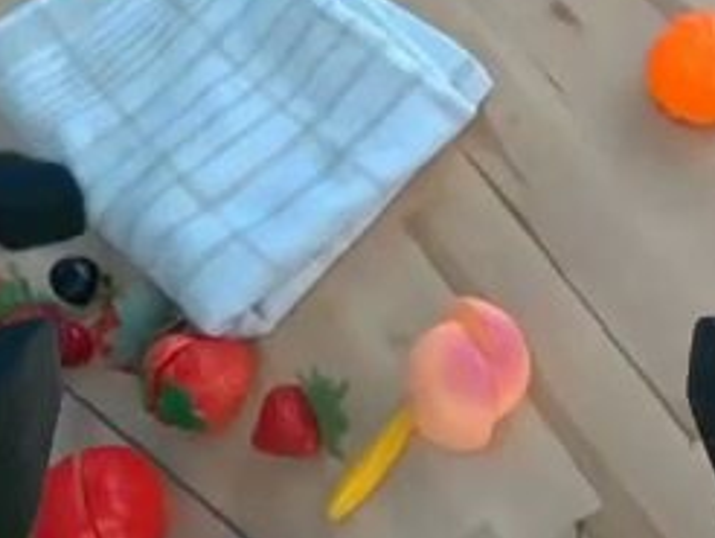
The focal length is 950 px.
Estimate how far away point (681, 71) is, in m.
0.418
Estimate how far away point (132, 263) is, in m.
0.469
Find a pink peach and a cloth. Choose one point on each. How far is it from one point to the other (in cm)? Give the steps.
Pink peach: at (469, 362), depth ≈ 38.4 cm
Cloth: at (242, 94), depth ≈ 47.8 cm
Difference in the image plane ≈ 15.4 cm
Depth difference = 47.8 - 38.4 = 9.4 cm
Distance = √(difference in the image plane² + depth difference²) = √(15.4² + 9.4²) = 18.0 cm
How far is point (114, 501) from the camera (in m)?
0.382
